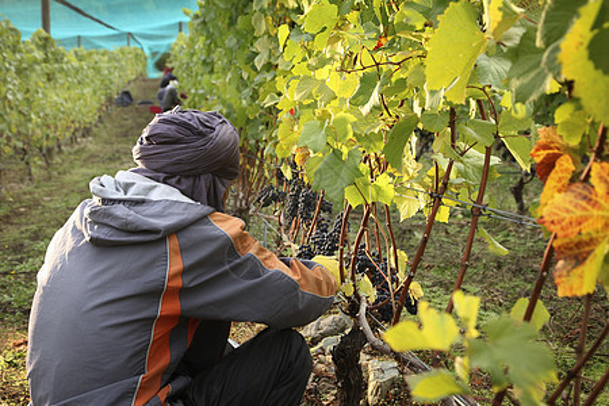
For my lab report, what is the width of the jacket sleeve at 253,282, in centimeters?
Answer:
17.4 cm
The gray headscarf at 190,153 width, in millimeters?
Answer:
250 mm
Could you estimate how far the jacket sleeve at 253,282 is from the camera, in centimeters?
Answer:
182.0 cm
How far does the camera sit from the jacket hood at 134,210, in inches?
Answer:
70.9 in
